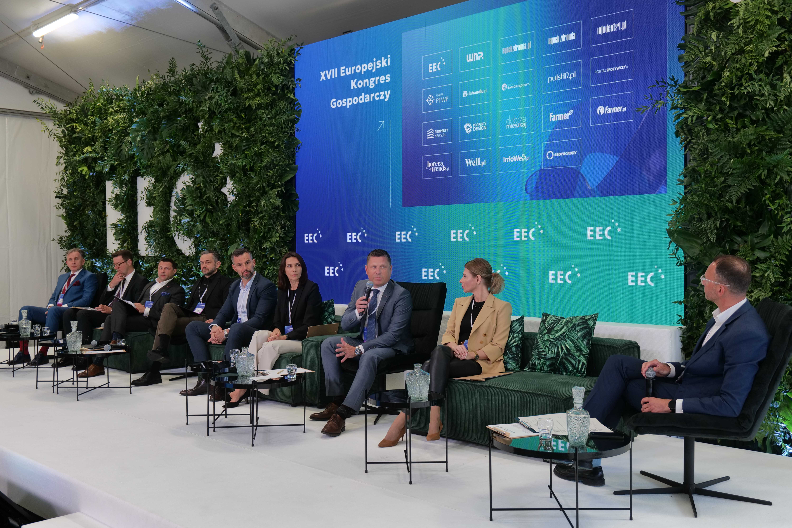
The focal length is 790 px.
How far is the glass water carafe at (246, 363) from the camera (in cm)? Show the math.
Edges: (244, 347), (246, 376)
Real size ≈ 19.1 cm
Size in pixels = √((246 − 244)² + (376 − 347)²) = 29 px
Depth = focal length × real size ÷ size in pixels = 790 × 19.1 ÷ 29 = 520.3 cm
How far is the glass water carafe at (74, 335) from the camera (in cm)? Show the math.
Edges: (74, 320), (74, 353)
Real size ≈ 27.1 cm
Size in pixels = 353 − 320 = 33 px
Depth = focal length × real size ÷ size in pixels = 790 × 27.1 ÷ 33 = 648.8 cm
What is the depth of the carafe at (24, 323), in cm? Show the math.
Edges: (22, 308), (26, 337)
Real size ≈ 28.9 cm
Size in pixels = √((26 − 22)² + (337 − 308)²) = 29 px
Depth = focal length × real size ÷ size in pixels = 790 × 28.9 ÷ 29 = 787.3 cm
